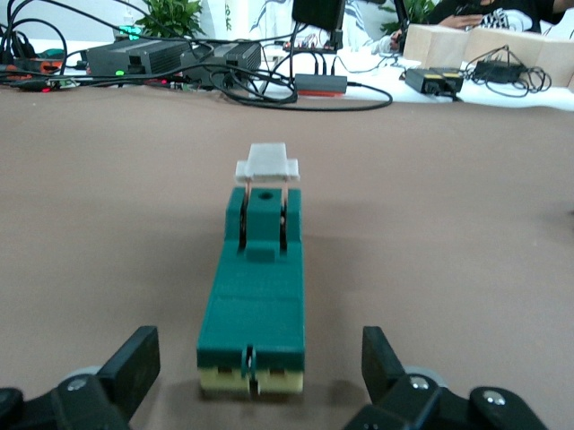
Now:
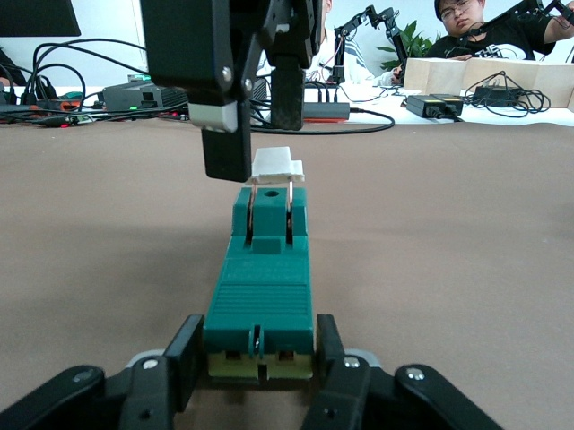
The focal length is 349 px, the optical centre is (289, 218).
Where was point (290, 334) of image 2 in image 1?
[283, 355]
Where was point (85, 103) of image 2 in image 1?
[67, 63]
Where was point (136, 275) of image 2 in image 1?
[127, 272]
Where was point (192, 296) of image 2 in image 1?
[184, 298]
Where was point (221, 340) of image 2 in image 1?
[215, 359]
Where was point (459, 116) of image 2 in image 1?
[458, 93]
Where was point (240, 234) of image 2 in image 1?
[234, 238]
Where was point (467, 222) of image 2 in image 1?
[461, 220]
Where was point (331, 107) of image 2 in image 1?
[328, 80]
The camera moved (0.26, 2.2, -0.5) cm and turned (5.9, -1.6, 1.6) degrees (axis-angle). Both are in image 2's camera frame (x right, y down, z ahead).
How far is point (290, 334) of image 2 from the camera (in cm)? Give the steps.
In image 1: (283, 355)
Lens distortion: small
With the camera's turn undone = (283, 355) rotated by (-5.9, 1.6, -1.6) degrees = (297, 398)
Parallax in y = 398 - 334 = 64 px
Pixels from centre = 398 - 218 = 180 px
Depth = (focal length * move down - pixels from centre * move ahead) / parallax = (349 * 2.2 - 180 * (-0.5)) / 64 = (767.8 - (-90)) / 64 = 857.8 / 64 = 13.4 cm
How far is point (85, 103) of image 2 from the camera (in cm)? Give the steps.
In image 1: (67, 63)
Lens distortion: small
With the camera's turn undone = (67, 63) rotated by (-5.9, 1.6, -1.6) degrees = (85, 112)
Parallax in y = 112 - 103 = 9 px, too small to triangulate
Estimated depth ~ 83.1 cm
